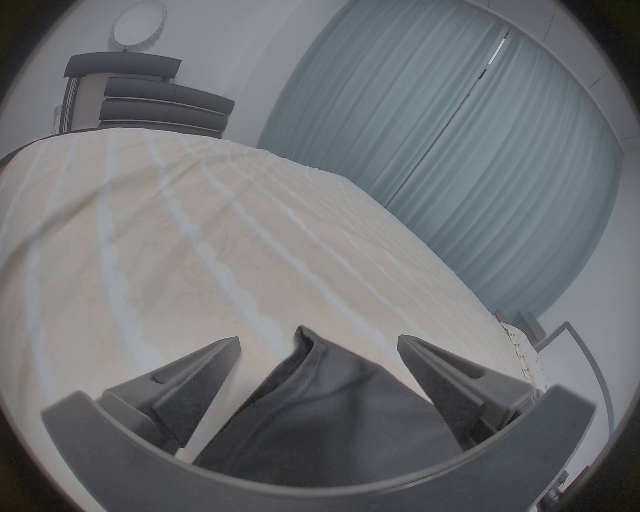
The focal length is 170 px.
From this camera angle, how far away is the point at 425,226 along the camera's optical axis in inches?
45.15

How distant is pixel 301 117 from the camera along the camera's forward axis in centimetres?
140.0

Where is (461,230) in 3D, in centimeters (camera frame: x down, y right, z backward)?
(-18.0, 102.3, -101.9)

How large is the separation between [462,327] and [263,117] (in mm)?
2315

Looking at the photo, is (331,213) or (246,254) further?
(331,213)

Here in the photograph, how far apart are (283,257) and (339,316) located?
0.277ft

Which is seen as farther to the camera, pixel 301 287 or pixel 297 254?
pixel 297 254

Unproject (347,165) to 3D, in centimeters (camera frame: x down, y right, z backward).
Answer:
(-75.1, 23.2, -132.0)

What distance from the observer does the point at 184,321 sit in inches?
3.46

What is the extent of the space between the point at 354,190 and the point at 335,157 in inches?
27.81

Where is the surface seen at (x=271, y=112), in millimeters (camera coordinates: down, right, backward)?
(-1601, -535, -1545)

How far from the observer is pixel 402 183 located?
115.2 centimetres

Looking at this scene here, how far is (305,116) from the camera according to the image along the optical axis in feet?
4.522

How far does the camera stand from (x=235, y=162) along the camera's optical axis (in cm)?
31.2

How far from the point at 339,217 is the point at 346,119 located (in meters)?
1.362

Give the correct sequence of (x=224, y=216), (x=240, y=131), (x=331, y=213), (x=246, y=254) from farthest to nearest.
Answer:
(x=240, y=131), (x=331, y=213), (x=224, y=216), (x=246, y=254)

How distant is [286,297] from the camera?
5.80 inches

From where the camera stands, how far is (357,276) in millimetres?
235

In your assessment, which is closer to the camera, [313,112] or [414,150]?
[414,150]

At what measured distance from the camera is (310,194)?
399mm

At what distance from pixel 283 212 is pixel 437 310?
353 mm

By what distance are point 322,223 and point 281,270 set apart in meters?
0.158

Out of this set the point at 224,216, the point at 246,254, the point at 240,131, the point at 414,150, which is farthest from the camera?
the point at 240,131
